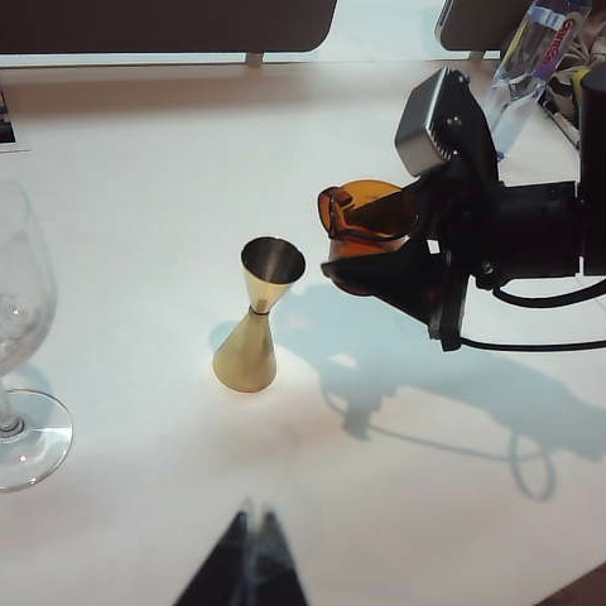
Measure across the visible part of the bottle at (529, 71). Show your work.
True span ~ 5.9 cm
Opposite edges: (504, 56), (547, 81)
Span in the image = sqrt((547 - 504)**2 + (81 - 56)**2) = 50 px
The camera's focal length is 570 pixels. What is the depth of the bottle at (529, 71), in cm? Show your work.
Depth = focal length * true span / span in the image = 570 * 5.9 / 50 = 67.3 cm
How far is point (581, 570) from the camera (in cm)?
41.6
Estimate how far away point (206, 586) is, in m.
0.08
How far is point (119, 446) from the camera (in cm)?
39.9
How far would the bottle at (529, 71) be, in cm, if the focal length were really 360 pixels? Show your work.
Depth = focal length * true span / span in the image = 360 * 5.9 / 50 = 42.5 cm
